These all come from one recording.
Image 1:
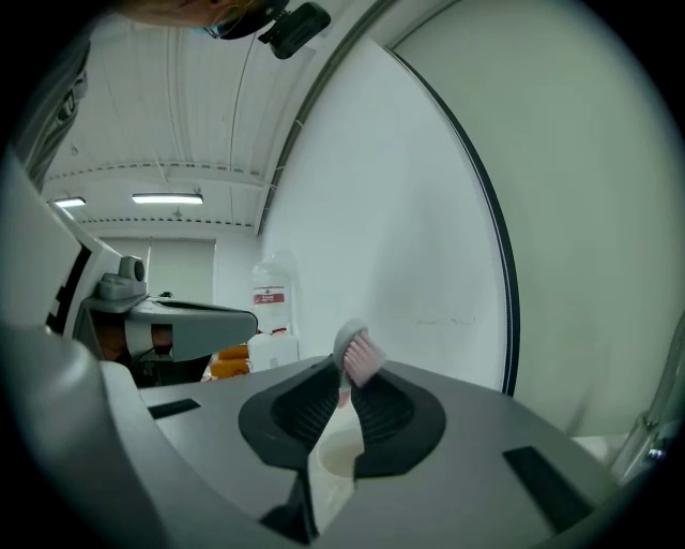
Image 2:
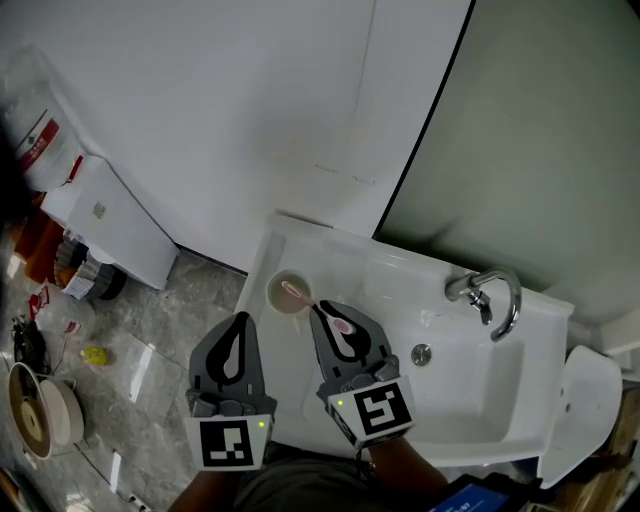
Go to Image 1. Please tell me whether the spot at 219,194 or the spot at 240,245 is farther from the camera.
The spot at 240,245
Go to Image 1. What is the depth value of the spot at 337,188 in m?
Roughly 0.614 meters
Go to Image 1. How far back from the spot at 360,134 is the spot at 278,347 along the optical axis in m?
Roughly 0.410 meters
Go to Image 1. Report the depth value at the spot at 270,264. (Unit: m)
Roughly 1.030 meters
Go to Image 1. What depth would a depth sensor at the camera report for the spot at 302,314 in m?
Roughly 0.900 meters
